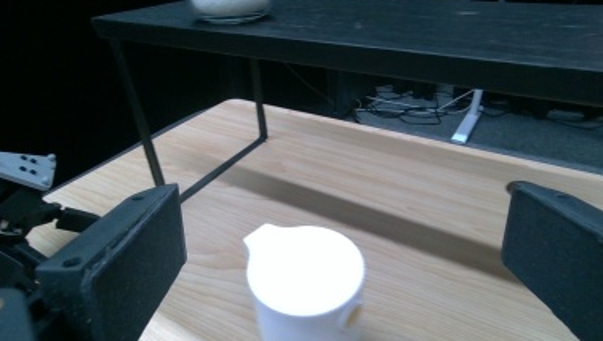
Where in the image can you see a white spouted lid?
[306, 295]

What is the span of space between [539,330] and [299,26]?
0.983 ft

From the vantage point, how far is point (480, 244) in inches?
13.78

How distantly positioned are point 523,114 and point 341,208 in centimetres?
209.3

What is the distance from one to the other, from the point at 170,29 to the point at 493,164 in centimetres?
43.2

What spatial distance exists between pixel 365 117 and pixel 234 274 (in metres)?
1.816

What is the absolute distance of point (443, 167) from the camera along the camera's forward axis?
473 mm

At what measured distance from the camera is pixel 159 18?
1.021ft

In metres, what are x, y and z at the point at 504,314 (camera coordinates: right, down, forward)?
(0.168, 0.119, 0.281)

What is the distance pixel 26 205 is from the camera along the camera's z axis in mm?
316

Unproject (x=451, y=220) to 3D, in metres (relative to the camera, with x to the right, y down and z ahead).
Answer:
(0.167, 0.055, 0.382)

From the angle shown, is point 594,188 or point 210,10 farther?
point 594,188

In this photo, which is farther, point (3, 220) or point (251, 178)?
point (251, 178)

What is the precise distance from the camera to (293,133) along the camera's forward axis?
56.9cm

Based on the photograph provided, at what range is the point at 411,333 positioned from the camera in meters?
0.270

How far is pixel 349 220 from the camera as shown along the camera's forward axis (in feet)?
1.275

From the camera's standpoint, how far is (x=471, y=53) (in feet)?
0.610

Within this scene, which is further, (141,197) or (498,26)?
(498,26)
